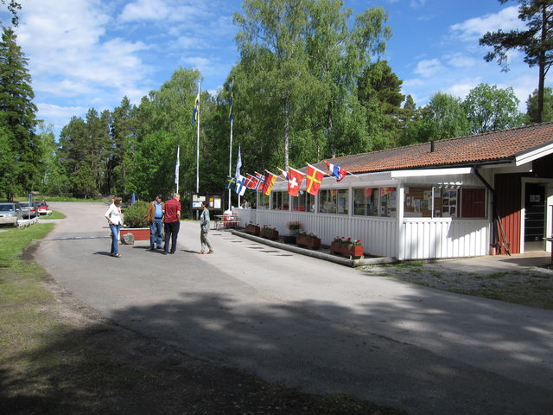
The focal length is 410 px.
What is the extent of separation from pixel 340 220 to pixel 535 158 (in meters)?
6.32

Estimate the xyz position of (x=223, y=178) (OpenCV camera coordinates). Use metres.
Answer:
(-5.00, -2.72, 38.41)

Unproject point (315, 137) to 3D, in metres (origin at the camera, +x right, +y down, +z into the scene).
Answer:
(3.20, -5.73, 33.19)

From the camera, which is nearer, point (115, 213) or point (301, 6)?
point (115, 213)

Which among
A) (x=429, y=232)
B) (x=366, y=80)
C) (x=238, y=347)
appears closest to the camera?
(x=238, y=347)

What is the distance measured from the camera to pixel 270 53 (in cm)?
3091

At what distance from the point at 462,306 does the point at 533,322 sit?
1145 mm

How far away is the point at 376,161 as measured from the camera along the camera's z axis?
18.1 metres

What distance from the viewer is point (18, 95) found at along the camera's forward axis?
4488 centimetres

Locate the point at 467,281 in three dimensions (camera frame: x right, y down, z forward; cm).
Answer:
(434, 168, 926)

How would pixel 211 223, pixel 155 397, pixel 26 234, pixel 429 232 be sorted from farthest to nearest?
1. pixel 211 223
2. pixel 26 234
3. pixel 429 232
4. pixel 155 397

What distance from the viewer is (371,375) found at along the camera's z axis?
13.1ft

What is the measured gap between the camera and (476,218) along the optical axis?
13.0 metres

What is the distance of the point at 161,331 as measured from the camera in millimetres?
5328

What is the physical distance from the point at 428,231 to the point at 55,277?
9943 millimetres

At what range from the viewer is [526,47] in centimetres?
2409

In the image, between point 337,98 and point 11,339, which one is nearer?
point 11,339

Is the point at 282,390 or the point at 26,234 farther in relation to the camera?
the point at 26,234

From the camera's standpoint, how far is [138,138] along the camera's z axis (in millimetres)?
70625

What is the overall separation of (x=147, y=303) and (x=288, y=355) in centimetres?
325

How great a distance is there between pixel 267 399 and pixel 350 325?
256cm

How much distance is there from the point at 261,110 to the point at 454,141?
1716 centimetres

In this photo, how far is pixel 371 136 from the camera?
34625 mm
